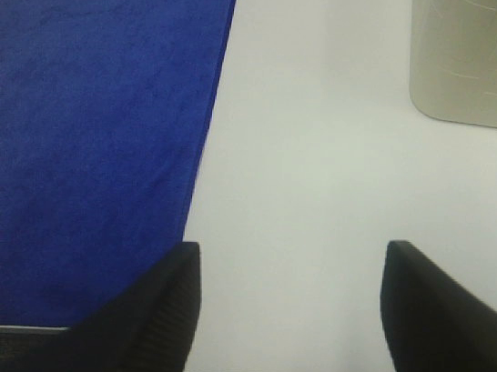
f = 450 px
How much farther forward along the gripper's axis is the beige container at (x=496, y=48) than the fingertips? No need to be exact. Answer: 24 cm along the approach axis.
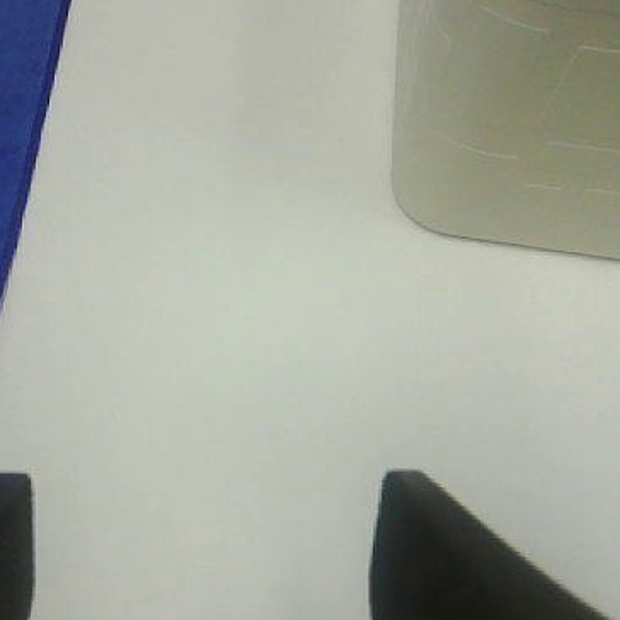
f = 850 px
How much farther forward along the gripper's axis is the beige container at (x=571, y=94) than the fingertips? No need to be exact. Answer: 24 cm along the approach axis.
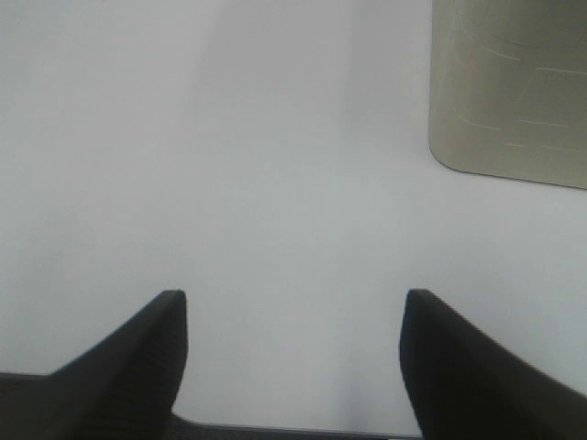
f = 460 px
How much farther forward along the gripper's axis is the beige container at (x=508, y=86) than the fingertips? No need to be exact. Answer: 23 cm along the approach axis.
